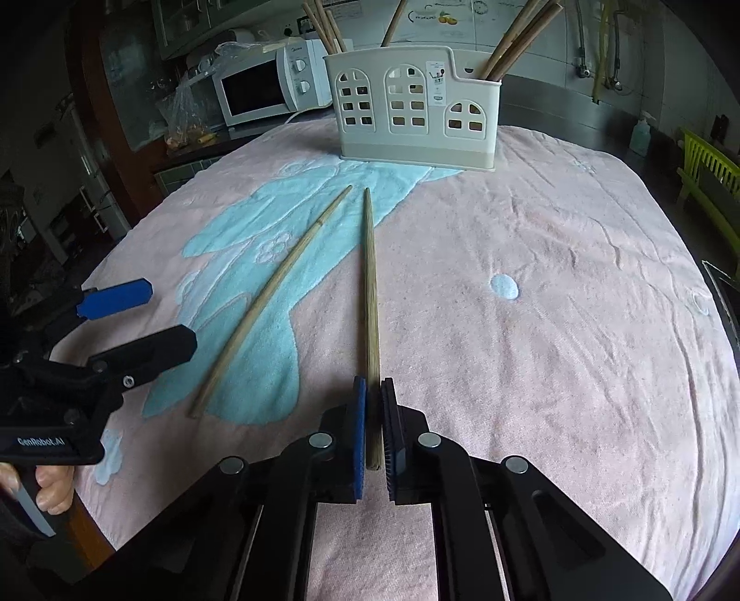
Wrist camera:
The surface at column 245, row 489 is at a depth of 6.0 cm.
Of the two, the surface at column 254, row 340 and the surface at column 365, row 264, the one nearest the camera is the surface at column 254, row 340.
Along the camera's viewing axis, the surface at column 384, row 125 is 26.9 cm out.
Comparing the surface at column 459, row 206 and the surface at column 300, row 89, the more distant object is the surface at column 300, row 89.
